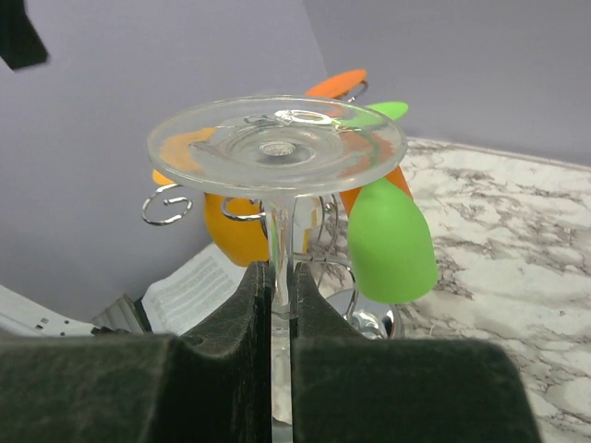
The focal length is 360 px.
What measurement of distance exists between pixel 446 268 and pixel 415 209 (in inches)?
11.36

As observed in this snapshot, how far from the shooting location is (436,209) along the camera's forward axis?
674mm

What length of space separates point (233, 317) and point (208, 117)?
0.260 ft

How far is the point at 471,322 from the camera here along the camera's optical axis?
489 mm

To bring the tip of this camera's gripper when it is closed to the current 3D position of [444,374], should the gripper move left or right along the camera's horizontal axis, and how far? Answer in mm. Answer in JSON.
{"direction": "right", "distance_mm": 19}

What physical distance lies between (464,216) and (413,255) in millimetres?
373

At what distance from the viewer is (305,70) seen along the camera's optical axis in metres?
0.933

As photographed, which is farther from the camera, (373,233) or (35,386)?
(373,233)

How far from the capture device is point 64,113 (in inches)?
25.68

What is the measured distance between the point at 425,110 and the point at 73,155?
28.94 inches

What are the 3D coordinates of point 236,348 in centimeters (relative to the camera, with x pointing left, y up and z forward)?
(1.1, -2.2, 6.4)

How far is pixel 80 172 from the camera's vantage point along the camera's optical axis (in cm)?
69.6

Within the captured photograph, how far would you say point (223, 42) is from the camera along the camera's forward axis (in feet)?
2.577

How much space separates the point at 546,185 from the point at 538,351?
321mm

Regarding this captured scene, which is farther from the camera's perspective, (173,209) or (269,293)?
(173,209)

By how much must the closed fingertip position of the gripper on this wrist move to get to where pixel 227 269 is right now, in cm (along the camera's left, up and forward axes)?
(14.3, -7.5, 61.3)

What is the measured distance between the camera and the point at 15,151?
2.053 feet

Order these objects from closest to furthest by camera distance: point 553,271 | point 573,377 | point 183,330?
point 573,377
point 553,271
point 183,330

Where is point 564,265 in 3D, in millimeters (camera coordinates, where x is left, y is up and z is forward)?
(-373, -58, 501)

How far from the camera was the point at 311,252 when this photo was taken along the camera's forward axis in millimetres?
701

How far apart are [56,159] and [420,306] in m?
0.689

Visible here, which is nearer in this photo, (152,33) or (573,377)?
(573,377)

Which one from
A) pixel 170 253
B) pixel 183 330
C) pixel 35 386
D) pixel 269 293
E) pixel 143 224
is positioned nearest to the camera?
pixel 35 386

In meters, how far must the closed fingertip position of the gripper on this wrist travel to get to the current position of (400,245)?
0.189

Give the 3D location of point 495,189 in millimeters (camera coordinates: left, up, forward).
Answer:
(-360, 63, 656)

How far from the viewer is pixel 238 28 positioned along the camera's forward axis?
0.796m

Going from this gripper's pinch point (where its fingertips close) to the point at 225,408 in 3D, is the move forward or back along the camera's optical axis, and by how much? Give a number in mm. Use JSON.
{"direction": "back", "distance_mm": 91}
